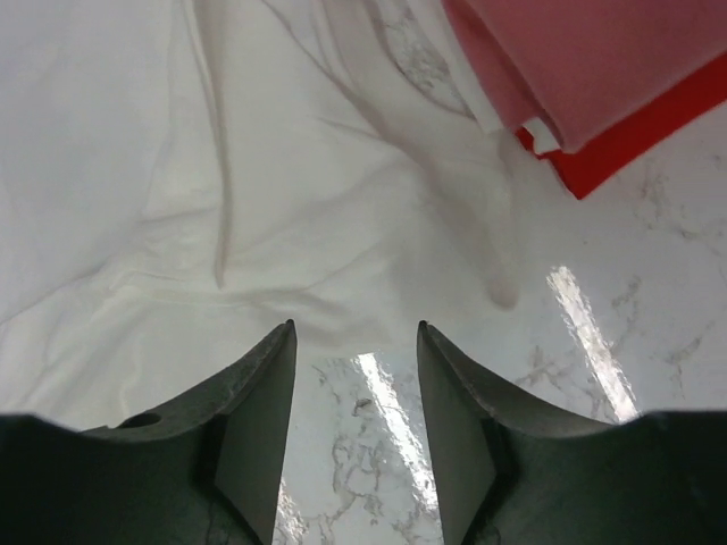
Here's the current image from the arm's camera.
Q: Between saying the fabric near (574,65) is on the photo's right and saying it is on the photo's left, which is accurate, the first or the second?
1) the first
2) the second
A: 1) the first
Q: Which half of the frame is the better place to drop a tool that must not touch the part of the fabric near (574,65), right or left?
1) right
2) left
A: 2) left
